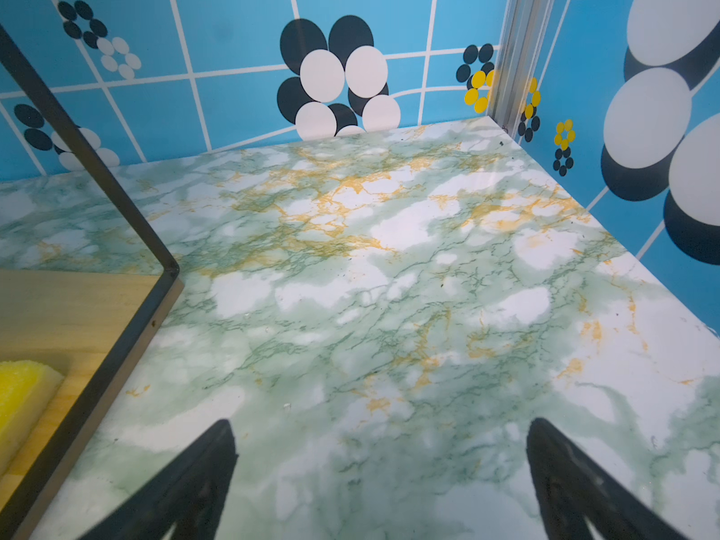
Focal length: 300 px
The depth of the marble tabletop at (392, 280) is 23.1 cm.
When the spot at (536, 263) and the spot at (140, 22) are compared by distance to the camera, the closer is the spot at (536, 263).
The z-distance from the camera to the spot at (186, 436) is 17.4 cm.
Depth comparison of the spot at (371, 483) and the spot at (141, 133): the farther is the spot at (141, 133).
The range from the camera to the spot at (539, 62) is 36.1 cm.
Looking through the camera, the spot at (511, 106) is about 40.9 cm away.
